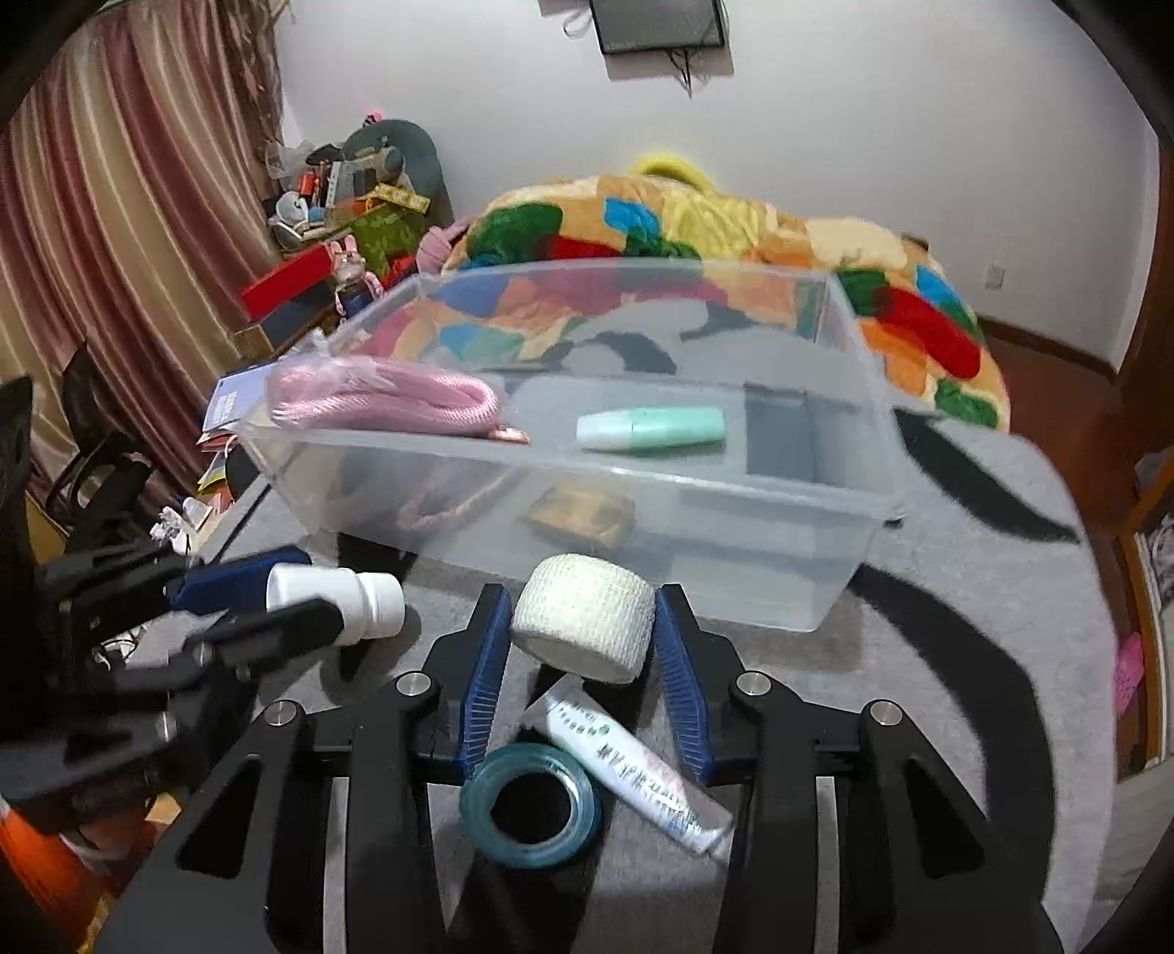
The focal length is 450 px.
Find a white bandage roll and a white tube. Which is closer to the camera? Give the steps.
White bandage roll: pixel (585, 614), depth ≈ 10.7 cm
White tube: pixel (569, 717), depth ≈ 12.8 cm
Comparison: 10.7 < 12.8
Answer: white bandage roll
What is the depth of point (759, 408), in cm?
23.2
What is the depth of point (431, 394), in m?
0.19
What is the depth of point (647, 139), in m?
1.22
